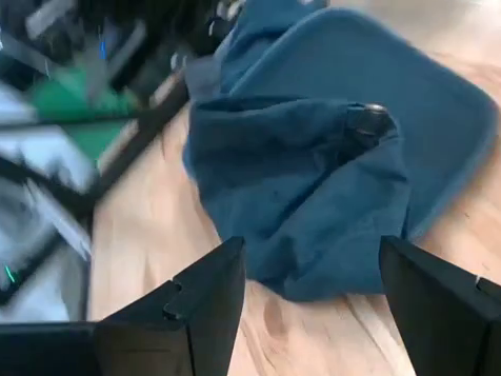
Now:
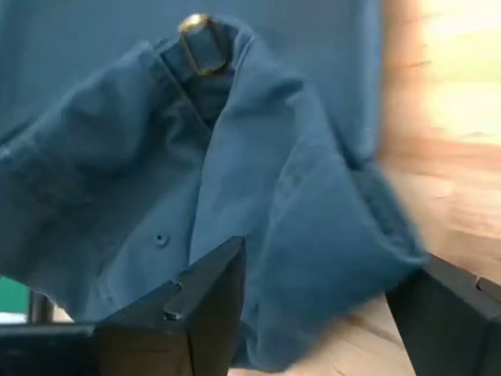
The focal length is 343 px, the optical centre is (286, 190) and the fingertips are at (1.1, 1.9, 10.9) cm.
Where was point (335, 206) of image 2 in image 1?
[379, 255]
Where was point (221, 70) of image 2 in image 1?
[370, 136]
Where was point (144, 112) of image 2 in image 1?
[318, 130]
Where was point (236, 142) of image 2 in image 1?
[353, 182]
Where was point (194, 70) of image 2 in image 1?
[356, 127]
